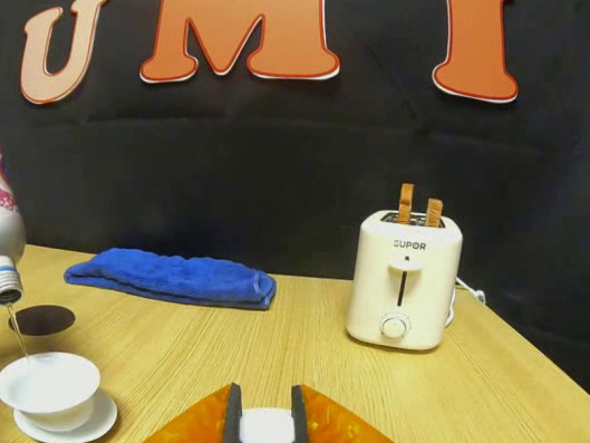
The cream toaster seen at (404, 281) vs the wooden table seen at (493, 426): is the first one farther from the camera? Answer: yes
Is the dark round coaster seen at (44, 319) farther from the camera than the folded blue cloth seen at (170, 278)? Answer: no
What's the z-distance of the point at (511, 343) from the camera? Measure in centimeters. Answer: roughly 37.6 centimetres
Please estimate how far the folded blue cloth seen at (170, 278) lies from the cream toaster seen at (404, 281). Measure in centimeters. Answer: roughly 35.8 centimetres
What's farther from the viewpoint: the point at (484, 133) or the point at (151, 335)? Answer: the point at (484, 133)
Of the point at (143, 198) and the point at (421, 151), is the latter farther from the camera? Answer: no
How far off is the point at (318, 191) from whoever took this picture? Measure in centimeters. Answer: roughly 58.4 centimetres
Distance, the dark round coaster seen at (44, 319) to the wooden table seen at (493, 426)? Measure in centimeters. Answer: roughly 53.2 centimetres
